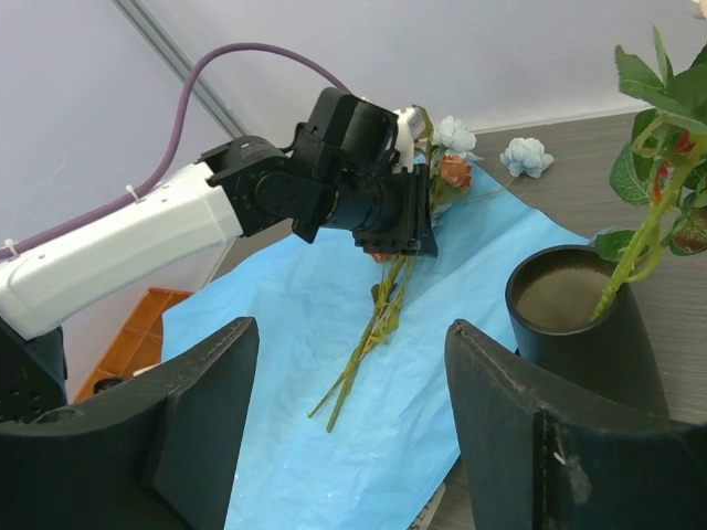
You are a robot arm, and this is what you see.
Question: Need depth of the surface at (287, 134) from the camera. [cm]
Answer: 100.3 centimetres

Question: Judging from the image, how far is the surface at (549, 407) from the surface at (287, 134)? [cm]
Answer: 98.7 centimetres

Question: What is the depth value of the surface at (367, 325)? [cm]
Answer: 63.7 centimetres

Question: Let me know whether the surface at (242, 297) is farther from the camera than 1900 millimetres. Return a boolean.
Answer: false

